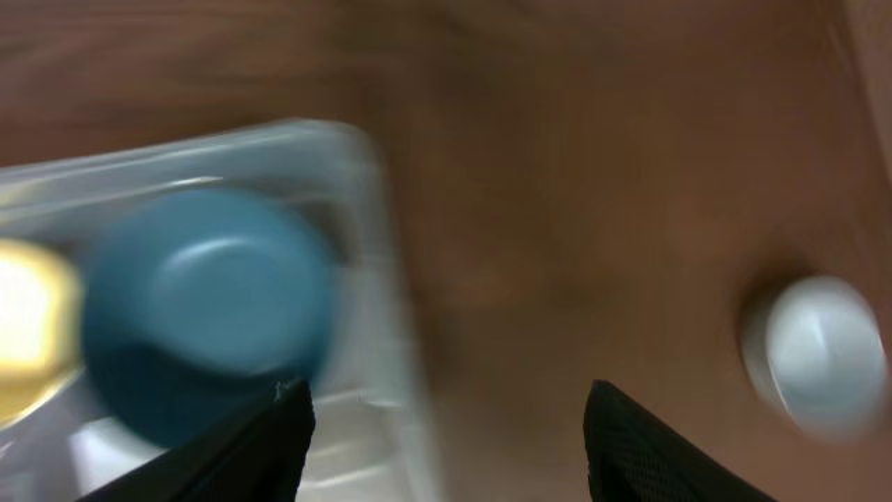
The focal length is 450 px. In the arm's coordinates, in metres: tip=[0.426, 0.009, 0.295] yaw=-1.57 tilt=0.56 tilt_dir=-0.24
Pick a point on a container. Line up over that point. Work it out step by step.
Container: pixel (298, 161)
Going straight down, the gripper lands at: (390, 329)
Gap right in the image ≈ -0.083 m
Gap up in the image ≈ 0.145 m
Image right, in the arm's axes = (cos(yaw), sin(yaw)) = (cos(-1.57), sin(-1.57)) = (0.001, -1.000)
Image up, in the arm's axes = (-sin(yaw), cos(yaw)) = (1.000, 0.001)
Move = gap right × image right + gap up × image up = -0.083 × (0.001, -1.000) + 0.145 × (1.000, 0.001) = (0.145, 0.083) m
Goal = tip + move = (0.426, 0.009) + (0.145, 0.083) = (0.571, 0.092) m
Length of the move = √(0.145² + 0.083²) = 0.167 m
Already lined up (within 0.02 m)? 0.167 ≥ 0.02, so no
